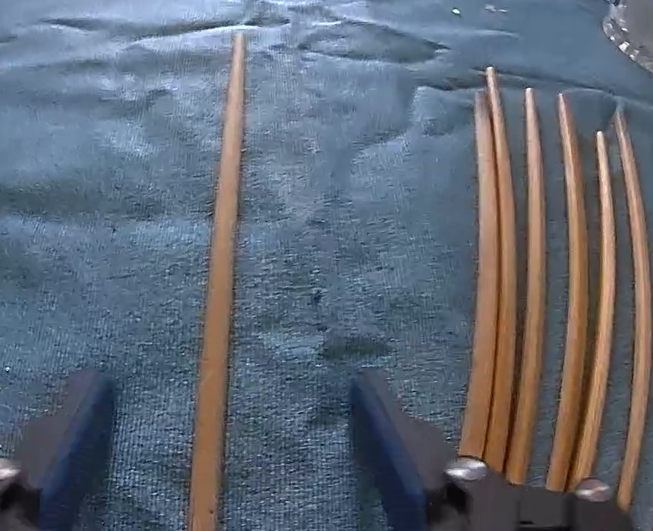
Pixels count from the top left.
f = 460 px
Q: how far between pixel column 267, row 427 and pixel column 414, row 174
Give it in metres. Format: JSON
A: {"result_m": 0.11}
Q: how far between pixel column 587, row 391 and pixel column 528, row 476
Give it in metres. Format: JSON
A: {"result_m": 0.04}
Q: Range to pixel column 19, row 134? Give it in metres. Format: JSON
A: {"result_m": 0.15}
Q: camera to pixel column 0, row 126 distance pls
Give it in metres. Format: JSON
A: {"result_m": 0.15}
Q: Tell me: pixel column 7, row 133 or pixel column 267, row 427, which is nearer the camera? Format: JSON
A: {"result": "pixel column 267, row 427"}
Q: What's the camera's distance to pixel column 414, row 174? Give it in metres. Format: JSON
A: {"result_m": 0.17}
